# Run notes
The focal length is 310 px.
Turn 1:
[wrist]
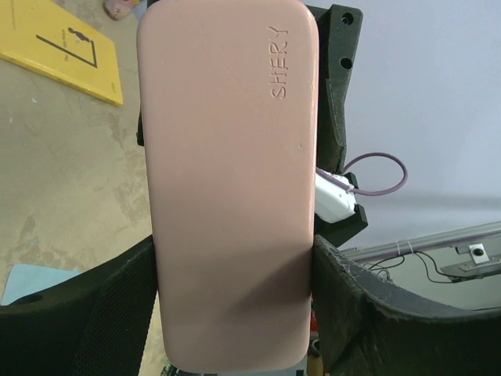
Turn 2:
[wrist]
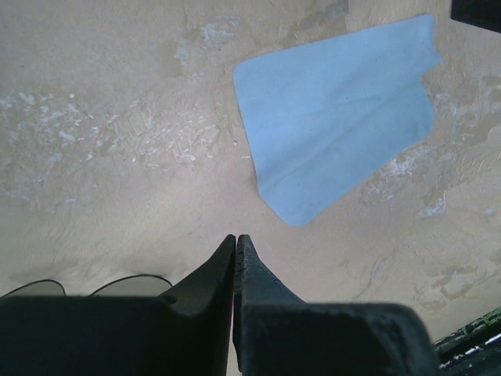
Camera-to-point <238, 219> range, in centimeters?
23.8
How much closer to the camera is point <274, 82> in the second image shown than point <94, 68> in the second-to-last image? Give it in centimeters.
36.7
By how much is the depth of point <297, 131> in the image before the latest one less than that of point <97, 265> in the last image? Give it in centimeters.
12.2
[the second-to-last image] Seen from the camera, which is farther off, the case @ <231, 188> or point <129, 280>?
case @ <231, 188>
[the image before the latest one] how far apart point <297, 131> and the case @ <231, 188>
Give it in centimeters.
3.5
